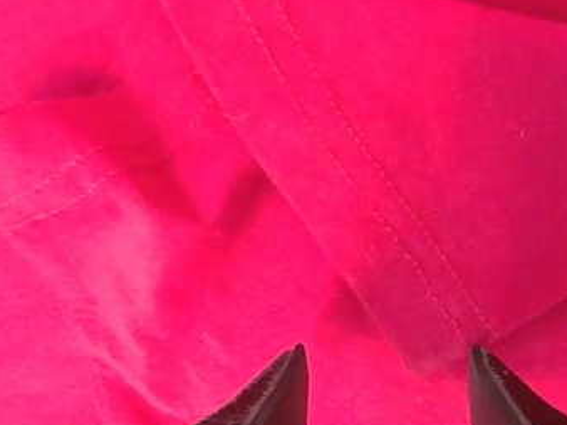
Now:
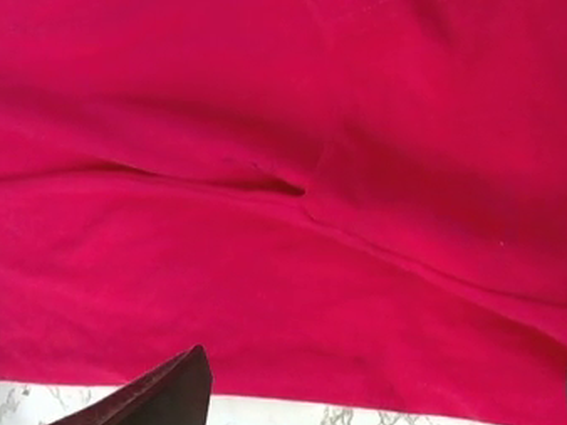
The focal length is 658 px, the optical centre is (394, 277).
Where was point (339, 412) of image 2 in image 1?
out of view
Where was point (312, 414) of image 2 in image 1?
out of view
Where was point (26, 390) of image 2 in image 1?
out of view
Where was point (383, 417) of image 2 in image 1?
out of view
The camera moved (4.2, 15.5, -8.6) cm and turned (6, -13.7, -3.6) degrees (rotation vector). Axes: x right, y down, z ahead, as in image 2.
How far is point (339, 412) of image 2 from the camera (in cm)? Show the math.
Same point in image 1: out of view, so can't triangulate
Depth ≈ 30.8 cm
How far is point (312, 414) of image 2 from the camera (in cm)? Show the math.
Same point in image 1: out of view, so can't triangulate
Depth ≈ 31.5 cm
